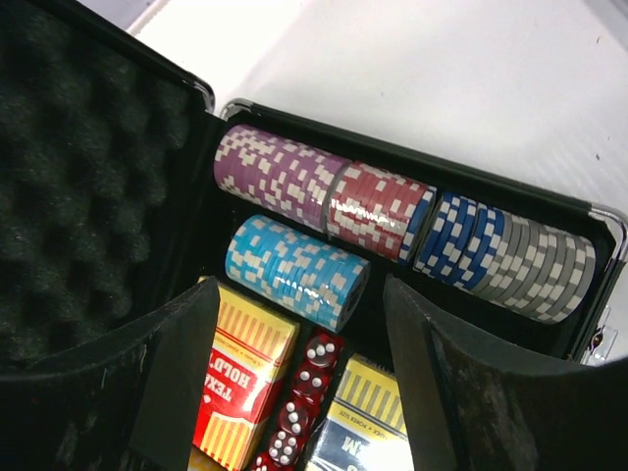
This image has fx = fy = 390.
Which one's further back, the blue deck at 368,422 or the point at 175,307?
Between the point at 175,307 and the blue deck at 368,422, the one that lies farther from the camera is the blue deck at 368,422.
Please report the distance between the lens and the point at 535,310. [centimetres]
The photo places the point at 535,310 at a depth of 15.4 cm.
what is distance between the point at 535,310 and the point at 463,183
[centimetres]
The direct distance between the point at 535,310 and the point at 463,183 works out to 6.1 cm.
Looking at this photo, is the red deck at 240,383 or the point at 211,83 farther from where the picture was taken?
Of the red deck at 240,383 and the point at 211,83, the more remote from the camera is the point at 211,83.
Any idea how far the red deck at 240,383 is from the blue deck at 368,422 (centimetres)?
The 3D distance between the red deck at 240,383 and the blue deck at 368,422 comes to 7.2 cm.
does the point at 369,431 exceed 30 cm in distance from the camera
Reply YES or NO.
NO
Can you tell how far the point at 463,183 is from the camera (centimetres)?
The distance between the lens and the point at 463,183 is 17.5 cm.
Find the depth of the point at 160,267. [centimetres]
Looking through the camera, the point at 160,267 is about 22.1 cm away.
